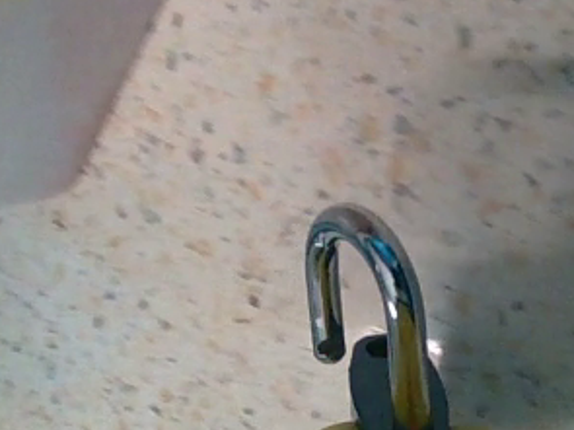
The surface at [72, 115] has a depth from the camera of 142 millimeters.
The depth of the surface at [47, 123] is 138 millimeters.
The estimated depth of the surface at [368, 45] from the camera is 109 millimeters.
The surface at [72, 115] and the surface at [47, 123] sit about 5 millimeters from each other.
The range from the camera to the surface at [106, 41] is 130 millimeters.
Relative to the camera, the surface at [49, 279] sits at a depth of 175 millimeters.
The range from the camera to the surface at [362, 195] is 115 millimeters.
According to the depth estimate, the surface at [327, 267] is 104 millimeters from the camera.
